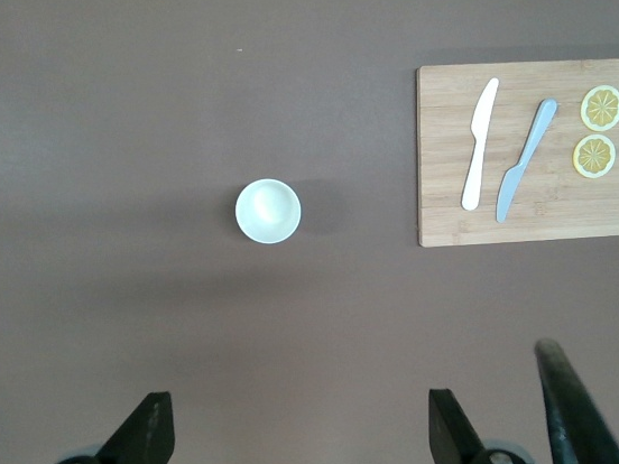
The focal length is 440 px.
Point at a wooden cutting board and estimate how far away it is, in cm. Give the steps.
Pixel: (559, 203)
Edges: (538, 61), (544, 238)
Size in pixels = √((544 − 538)² + (238 − 61)²) = 177 px
Actual size ≈ 23.7 cm
Distance = focal length × actual size ÷ size in pixels = 440 × 23.7 ÷ 177 = 58.9 cm
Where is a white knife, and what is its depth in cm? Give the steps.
Pixel: (484, 107)
Edges: (467, 210), (488, 80)
Size in pixels = √((488 − 467)² + (210 − 80)²) = 132 px
Actual size ≈ 17.0 cm
Distance = focal length × actual size ÷ size in pixels = 440 × 17.0 ÷ 132 = 56.7 cm
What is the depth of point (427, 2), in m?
0.55
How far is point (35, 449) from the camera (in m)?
0.63
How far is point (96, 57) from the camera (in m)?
0.54
